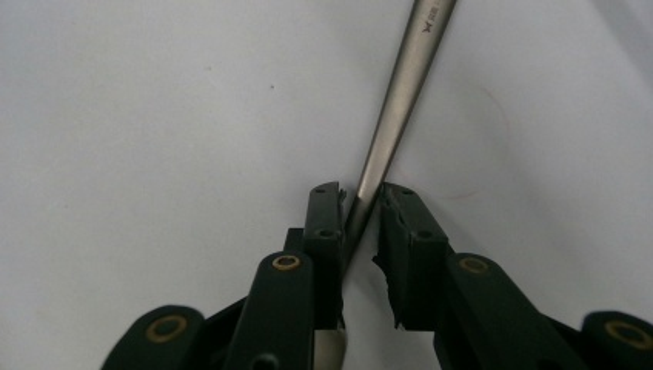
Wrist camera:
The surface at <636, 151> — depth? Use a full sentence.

The image puts the surface at <636, 151> at a depth of 10.7 centimetres.

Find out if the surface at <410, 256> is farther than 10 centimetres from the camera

no

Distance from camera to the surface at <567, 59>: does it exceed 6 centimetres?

yes

